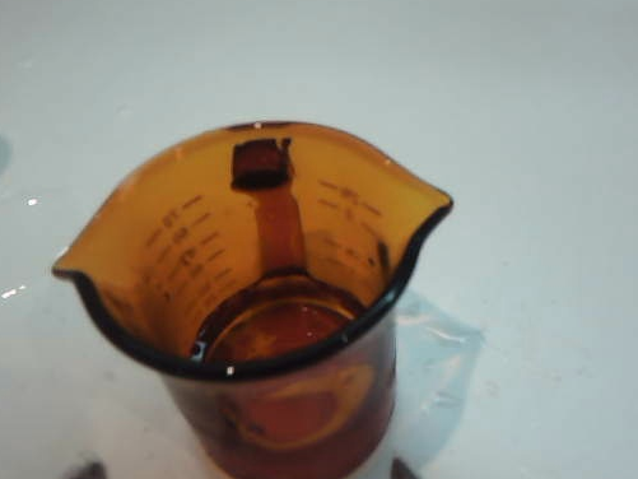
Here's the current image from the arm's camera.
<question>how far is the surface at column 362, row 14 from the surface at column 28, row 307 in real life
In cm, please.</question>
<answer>19.4 cm</answer>
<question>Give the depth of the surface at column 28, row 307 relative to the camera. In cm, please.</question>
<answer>17.4 cm</answer>
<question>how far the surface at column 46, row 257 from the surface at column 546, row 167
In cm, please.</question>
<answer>16.6 cm</answer>
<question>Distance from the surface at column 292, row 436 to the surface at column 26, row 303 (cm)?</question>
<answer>10.9 cm</answer>
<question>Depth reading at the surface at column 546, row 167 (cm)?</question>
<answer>19.3 cm</answer>
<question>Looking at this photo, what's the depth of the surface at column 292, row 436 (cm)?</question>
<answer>10.8 cm</answer>
